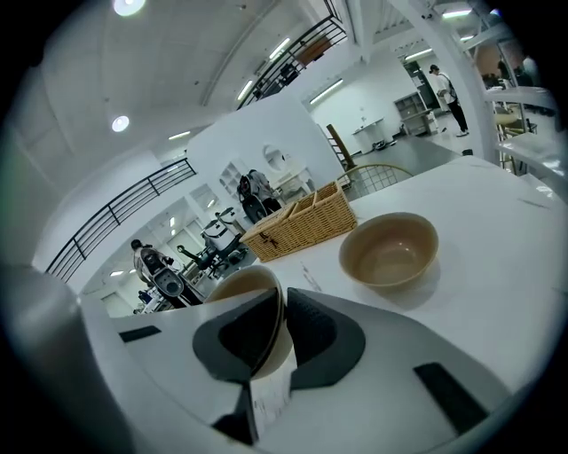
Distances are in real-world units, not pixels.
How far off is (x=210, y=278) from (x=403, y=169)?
157.34 inches

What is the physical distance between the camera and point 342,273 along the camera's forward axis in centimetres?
20.0

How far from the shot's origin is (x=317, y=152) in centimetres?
222.5

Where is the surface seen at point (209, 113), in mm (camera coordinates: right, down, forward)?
(-3503, -5127, 4653)

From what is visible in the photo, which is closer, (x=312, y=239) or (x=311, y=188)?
(x=312, y=239)

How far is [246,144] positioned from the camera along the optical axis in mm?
2691

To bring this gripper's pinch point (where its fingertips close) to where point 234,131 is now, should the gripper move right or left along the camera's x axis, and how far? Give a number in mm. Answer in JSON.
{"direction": "left", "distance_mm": 1133}

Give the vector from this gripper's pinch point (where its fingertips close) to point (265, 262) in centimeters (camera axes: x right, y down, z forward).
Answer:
(-5.1, 6.5, 29.8)

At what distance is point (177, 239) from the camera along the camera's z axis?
4.656m

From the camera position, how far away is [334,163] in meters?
2.212

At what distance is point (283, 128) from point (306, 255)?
8.807ft

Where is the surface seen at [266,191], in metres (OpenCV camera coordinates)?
(-0.263, -0.489, 1.922)

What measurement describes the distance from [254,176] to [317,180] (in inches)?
50.50

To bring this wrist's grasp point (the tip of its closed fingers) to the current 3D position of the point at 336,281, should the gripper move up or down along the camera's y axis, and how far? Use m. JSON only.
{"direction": "down", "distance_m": 0.038}

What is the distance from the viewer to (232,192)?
364.8 cm

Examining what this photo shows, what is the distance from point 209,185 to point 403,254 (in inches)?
192.74

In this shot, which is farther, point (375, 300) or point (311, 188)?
point (311, 188)

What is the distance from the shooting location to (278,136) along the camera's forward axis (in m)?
2.343

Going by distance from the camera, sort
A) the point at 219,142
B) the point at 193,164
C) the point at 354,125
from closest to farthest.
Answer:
the point at 219,142, the point at 354,125, the point at 193,164

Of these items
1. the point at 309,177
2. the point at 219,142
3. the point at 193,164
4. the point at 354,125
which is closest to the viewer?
the point at 309,177

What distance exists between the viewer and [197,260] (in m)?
2.826

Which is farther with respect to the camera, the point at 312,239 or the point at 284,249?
the point at 284,249

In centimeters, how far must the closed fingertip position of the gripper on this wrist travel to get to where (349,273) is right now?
9.2

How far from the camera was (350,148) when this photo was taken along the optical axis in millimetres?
3770

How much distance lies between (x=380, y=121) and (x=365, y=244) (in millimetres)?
4828

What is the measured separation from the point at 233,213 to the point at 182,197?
6.354 feet

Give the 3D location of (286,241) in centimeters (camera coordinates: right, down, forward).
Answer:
(0.4, 4.6, 34.8)
